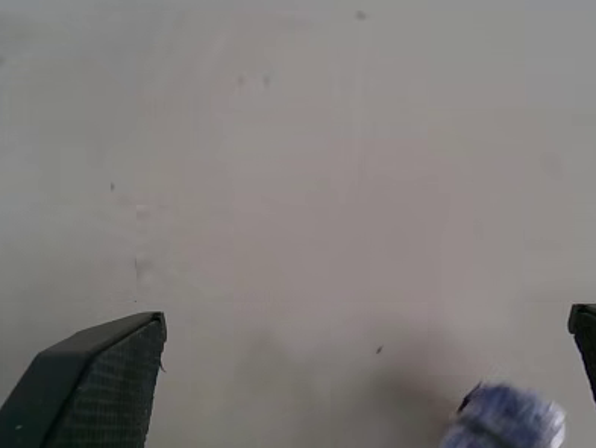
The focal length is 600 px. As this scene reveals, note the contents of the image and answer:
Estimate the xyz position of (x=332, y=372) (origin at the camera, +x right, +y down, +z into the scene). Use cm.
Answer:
(0.8, 3.3, 12.9)

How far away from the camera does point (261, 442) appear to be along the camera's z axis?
11.5cm

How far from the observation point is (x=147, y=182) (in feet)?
0.55

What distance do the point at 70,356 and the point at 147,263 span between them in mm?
75

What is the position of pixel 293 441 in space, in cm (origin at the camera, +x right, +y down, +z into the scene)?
(-0.1, 4.4, 11.8)

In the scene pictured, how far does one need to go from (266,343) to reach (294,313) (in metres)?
0.01

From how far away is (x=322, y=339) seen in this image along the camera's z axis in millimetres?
134

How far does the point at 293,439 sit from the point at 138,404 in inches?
1.61

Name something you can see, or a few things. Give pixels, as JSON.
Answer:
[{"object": "tabletop", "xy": [302, 140]}]

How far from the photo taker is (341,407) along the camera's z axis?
12.3 cm

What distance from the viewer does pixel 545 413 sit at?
11.1cm

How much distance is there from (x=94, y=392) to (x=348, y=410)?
6.4 cm

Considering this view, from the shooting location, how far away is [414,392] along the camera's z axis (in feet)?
0.41

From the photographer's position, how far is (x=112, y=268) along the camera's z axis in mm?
147

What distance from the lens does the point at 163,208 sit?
16.1cm
